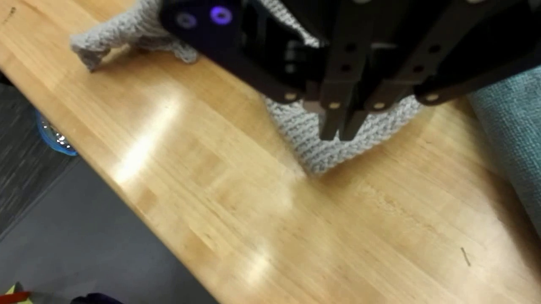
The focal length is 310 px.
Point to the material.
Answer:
(317,156)

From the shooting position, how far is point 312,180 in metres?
0.20
